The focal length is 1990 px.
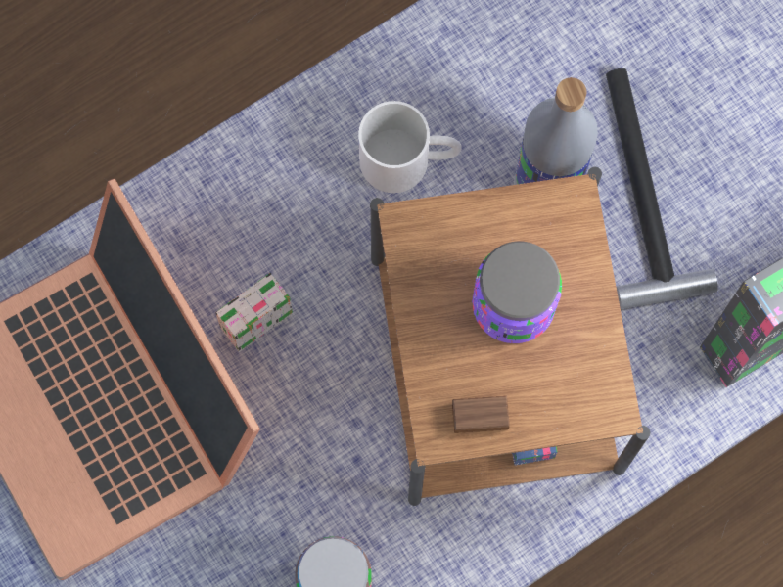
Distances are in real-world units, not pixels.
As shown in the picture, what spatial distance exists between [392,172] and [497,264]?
305mm

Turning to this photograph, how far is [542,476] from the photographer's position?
2.17 metres

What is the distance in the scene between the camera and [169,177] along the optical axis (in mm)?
2263

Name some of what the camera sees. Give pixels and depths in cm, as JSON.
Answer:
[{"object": "bottle", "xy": [558, 136], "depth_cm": 204.0}, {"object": "box", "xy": [254, 312], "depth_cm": 215.0}]

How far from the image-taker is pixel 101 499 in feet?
7.07

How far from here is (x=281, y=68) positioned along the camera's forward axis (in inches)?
129.98

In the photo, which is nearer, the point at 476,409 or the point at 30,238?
the point at 476,409

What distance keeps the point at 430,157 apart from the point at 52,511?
0.57 m

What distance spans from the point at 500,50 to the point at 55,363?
0.62 metres

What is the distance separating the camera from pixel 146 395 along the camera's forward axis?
7.165 feet

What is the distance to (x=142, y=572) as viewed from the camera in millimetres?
2147

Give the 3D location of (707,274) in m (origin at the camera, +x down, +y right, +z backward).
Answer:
(-0.021, 0.350, -2.210)

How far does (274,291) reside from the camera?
215.6cm

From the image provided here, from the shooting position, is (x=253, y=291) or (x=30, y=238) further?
(x=30, y=238)

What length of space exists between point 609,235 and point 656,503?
0.97m

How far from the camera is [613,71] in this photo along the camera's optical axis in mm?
2273

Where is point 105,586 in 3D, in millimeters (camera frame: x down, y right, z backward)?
(315, -308, -2143)

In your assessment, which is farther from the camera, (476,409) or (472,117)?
(472,117)
